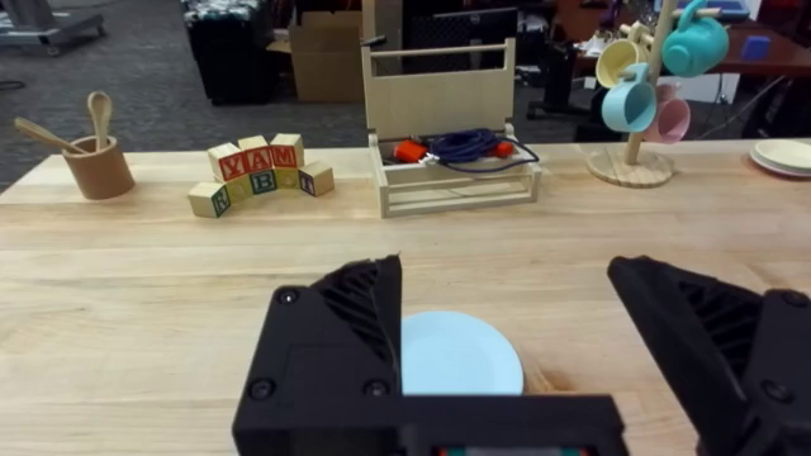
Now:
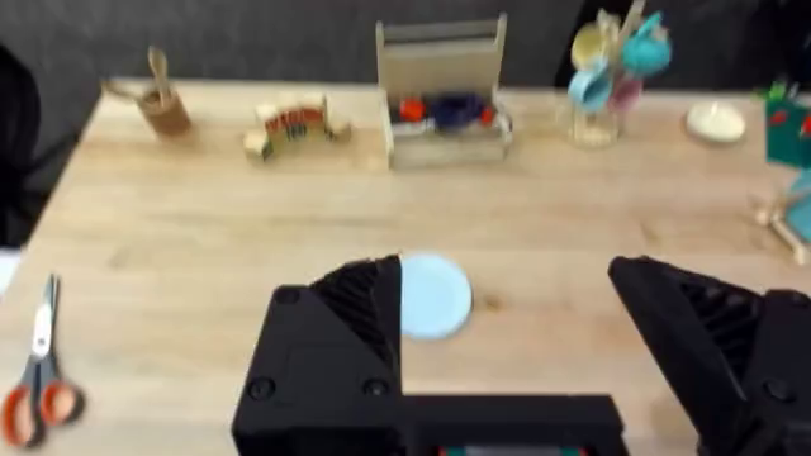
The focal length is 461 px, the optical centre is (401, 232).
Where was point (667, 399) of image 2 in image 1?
out of view
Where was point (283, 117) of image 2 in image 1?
[245, 155]
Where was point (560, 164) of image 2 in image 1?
[608, 203]
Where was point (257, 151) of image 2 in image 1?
[206, 196]
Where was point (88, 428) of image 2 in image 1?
out of view
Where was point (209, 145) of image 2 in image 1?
[150, 204]
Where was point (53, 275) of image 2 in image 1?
out of view
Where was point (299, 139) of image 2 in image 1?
[266, 192]
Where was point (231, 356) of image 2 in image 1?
out of view
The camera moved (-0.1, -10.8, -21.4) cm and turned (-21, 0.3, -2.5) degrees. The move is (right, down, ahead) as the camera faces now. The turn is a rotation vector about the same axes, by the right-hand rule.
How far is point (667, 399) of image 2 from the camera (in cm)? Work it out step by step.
In image 1: out of view, so can't triangulate
Depth by eye ≈ 52.2 cm
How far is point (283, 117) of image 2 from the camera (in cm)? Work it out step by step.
In image 1: (245, 155)
Lens distortion: small
Corrected for the turn = (245, 155) rotated by (21, -0.3, 2.5) degrees = (227, -48)
Disparity in y = -48 - 117 = -165 px
Pixels from centre = -48 - 232 = -280 px
Depth = (focal length · move down - pixels from centre · move ahead) / disparity = (461 · (-10.8) - (-280) · (-21.4)) / (-165) = (-4978.8 - 5992) / (-165) = -10970.8 / (-165) = 66.5 cm
